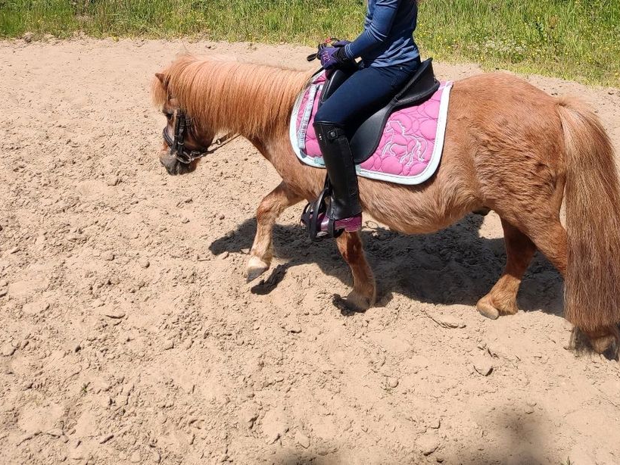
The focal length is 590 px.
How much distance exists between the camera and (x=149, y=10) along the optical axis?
9481mm

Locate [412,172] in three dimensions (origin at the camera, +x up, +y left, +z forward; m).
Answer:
(0.38, -0.65, 3.73)

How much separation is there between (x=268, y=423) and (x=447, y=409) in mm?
1129

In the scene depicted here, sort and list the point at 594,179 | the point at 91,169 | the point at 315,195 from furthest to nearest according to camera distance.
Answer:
the point at 91,169 > the point at 315,195 > the point at 594,179

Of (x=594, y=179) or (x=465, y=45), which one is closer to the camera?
(x=594, y=179)

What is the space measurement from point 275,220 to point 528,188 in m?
2.30

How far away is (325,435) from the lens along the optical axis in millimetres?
3632

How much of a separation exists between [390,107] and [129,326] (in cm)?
250

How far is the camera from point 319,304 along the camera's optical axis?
15.0 feet

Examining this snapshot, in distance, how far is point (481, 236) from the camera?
5.24 metres

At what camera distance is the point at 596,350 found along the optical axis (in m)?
3.86

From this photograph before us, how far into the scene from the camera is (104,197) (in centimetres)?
582

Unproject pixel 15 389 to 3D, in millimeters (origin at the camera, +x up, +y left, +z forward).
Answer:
(-1051, 1970, 3998)

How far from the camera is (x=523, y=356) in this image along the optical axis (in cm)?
396

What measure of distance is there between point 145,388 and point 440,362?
200 cm

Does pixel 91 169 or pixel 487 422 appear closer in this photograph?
pixel 487 422

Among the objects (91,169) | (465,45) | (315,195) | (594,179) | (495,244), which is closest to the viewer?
(594,179)

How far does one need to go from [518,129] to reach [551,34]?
5783 millimetres

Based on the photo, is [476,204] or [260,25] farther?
[260,25]

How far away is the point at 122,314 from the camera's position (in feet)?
14.9

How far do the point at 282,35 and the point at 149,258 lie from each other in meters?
5.01

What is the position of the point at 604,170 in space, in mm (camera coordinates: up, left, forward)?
(379, -1789, 3538)

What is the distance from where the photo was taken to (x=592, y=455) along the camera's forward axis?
131 inches
